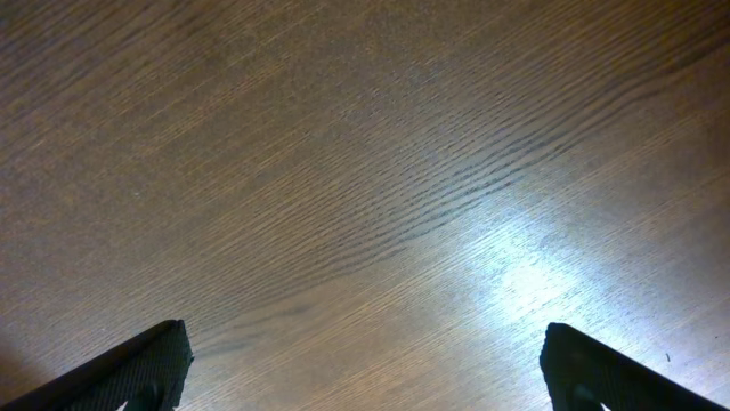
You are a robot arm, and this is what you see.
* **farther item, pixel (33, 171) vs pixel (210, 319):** Pixel (210, 319)
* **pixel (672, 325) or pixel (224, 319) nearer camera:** Pixel (224, 319)
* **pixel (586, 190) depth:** 248 millimeters
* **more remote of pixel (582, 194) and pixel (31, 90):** Pixel (582, 194)
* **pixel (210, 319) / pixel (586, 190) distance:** 267 millimeters
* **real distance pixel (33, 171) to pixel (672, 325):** 460 millimeters
